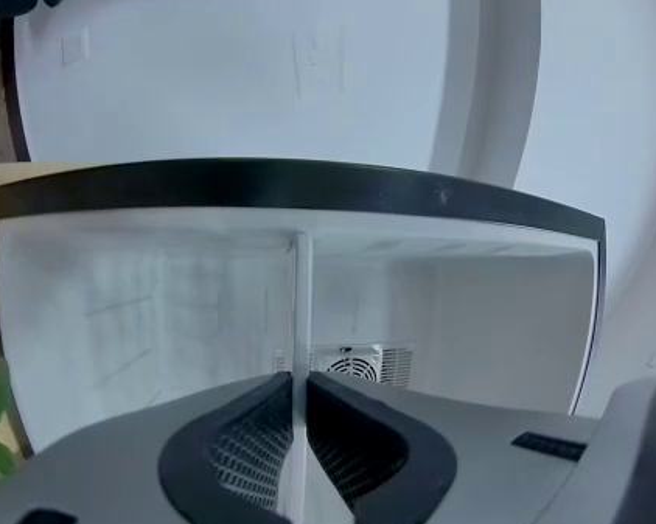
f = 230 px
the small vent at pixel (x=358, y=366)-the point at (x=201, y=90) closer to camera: the small vent at pixel (x=358, y=366)
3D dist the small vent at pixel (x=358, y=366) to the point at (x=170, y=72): 0.679m
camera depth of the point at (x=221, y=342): 0.247m
